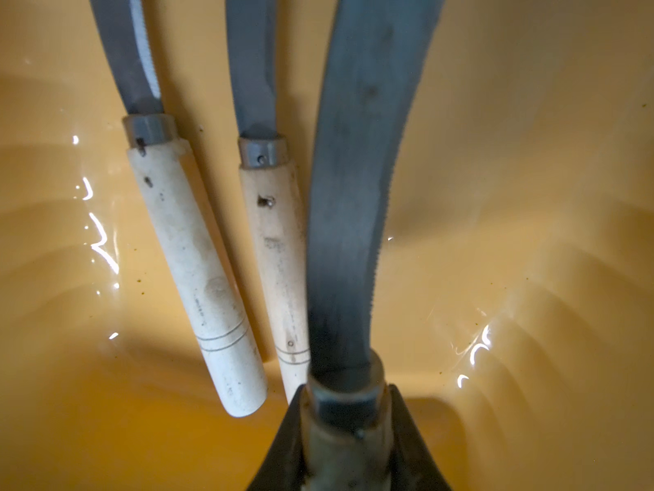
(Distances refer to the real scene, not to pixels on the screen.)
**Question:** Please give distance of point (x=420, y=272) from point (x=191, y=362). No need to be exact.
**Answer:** 146 millimeters

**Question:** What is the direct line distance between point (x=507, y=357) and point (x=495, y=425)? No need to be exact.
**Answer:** 34 millimeters

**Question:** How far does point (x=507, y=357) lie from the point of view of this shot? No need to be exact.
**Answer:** 138 millimeters

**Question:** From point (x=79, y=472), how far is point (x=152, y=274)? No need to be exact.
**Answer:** 89 millimeters

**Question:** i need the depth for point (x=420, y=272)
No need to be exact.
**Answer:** 132 millimeters

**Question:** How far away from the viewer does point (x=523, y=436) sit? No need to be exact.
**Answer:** 123 millimeters

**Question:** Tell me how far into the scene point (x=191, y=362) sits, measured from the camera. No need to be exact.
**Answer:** 175 millimeters

